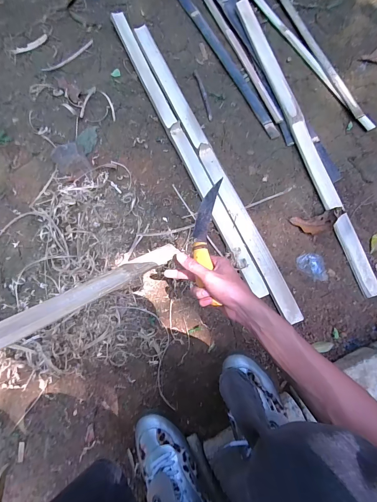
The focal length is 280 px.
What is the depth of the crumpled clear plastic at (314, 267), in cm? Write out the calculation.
Edges: (297, 267), (325, 267)
True span ≈ 7.0 cm
Span in the image = 325 − 297 = 28 px
Distance = focal length × true span / span in the image = 280 × 7.0 / 28 = 70.0 cm
